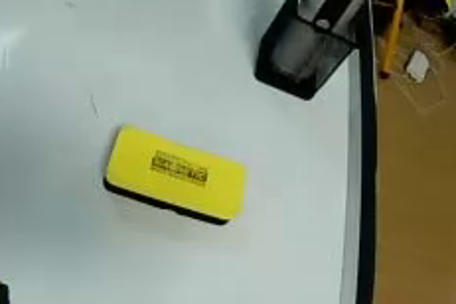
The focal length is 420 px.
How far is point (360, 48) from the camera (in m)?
0.557
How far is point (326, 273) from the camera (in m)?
0.347
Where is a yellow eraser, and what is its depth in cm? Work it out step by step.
Position in the image: (162, 172)
Endpoints: (110, 155), (241, 198)
Size in pixels = √((241 − 110)² + (198 − 155)²) = 138 px
True size ≈ 11.0 cm
Distance from the camera = focal length × true size / size in pixels = 420 × 11.0 / 138 = 33.5 cm
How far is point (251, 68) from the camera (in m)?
0.450
